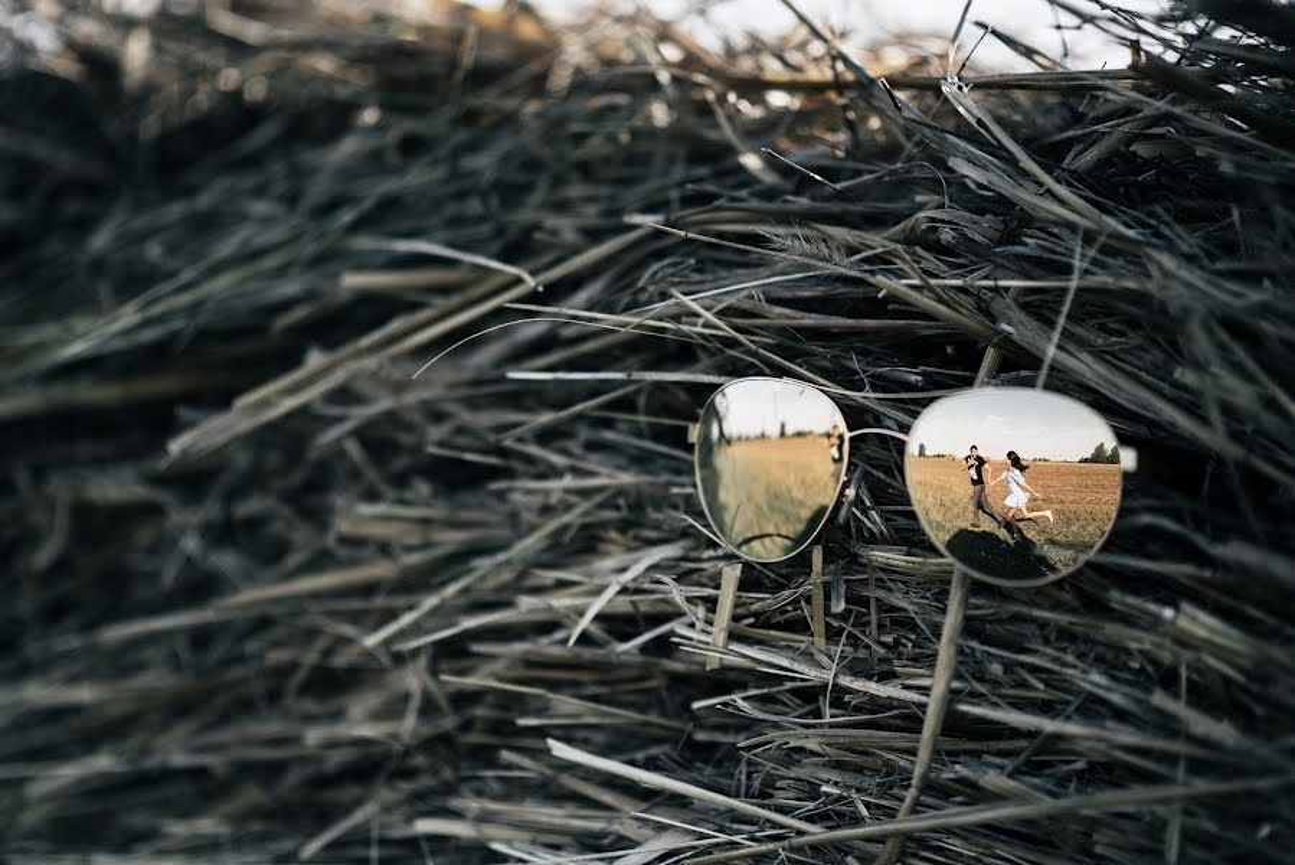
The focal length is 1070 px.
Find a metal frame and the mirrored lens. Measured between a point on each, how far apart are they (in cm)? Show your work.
Metal frame: at (909, 475), depth: about 30.5 cm
Mirrored lens: at (1014, 480), depth: about 29.3 cm
Difference in the image plane: about 2.6 cm
Depth difference = 30.5 - 29.3 = 1.2 cm
Distance = sqrt(difference in the image plane^2 + depth difference^2) = sqrt(2.6^2 + 1.2^2) = 2.9 cm
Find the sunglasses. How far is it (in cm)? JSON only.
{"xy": [955, 476], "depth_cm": 29.6}
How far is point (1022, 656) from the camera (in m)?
0.294
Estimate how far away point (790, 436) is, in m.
0.324
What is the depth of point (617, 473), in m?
0.370
